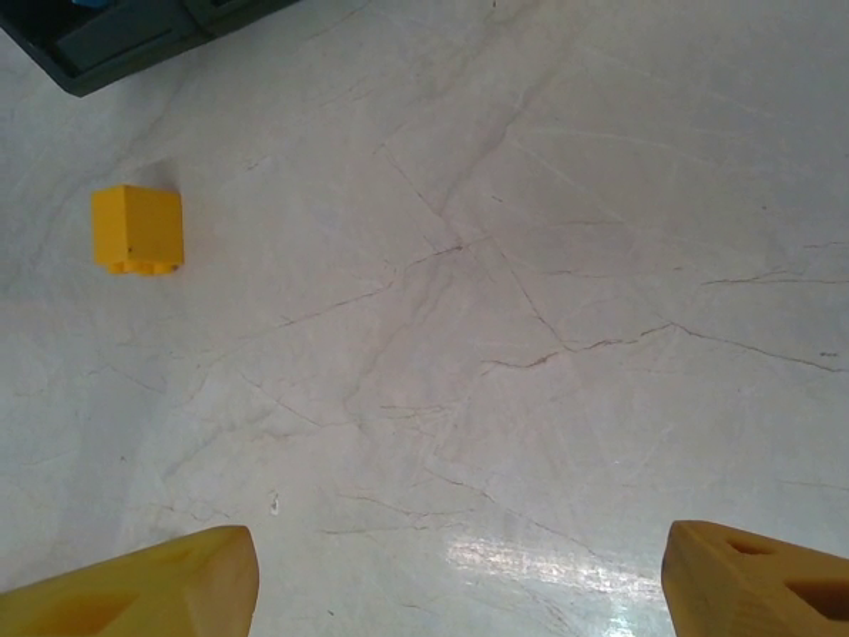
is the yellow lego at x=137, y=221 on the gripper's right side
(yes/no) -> No
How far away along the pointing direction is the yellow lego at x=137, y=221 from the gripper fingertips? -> ~21.3 centimetres
